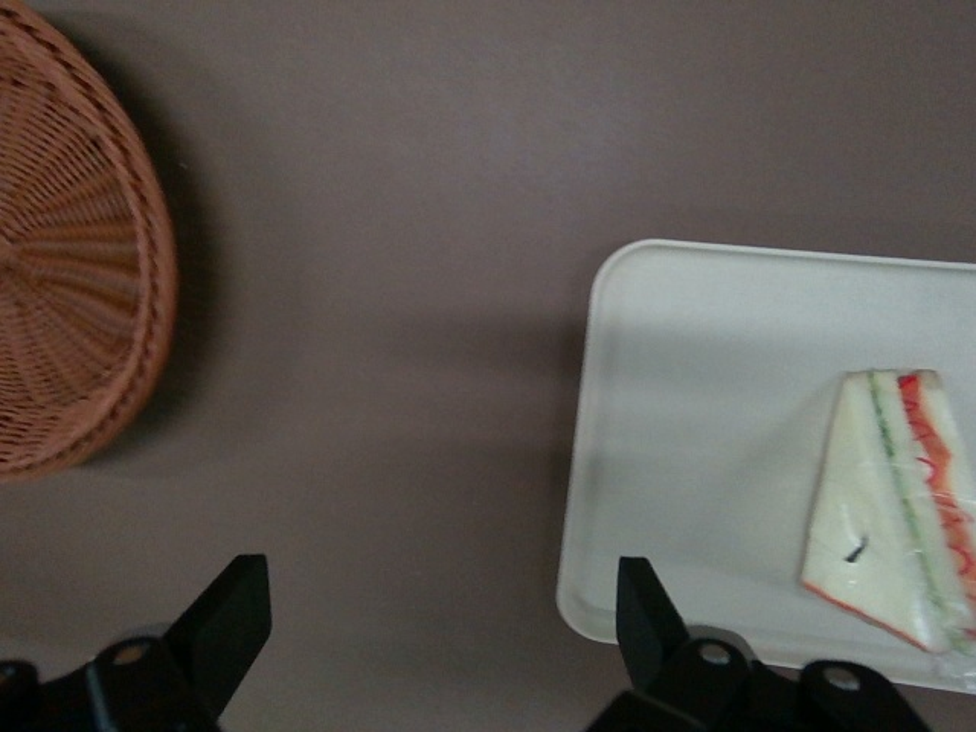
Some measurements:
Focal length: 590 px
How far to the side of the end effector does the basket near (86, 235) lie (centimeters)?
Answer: 24.2 left
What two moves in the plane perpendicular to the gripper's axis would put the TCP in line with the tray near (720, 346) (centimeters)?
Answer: 14.9 right, then 3.6 up
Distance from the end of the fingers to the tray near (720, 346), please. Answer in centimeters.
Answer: 25.0
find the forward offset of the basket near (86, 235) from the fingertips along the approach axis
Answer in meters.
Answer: 0.228
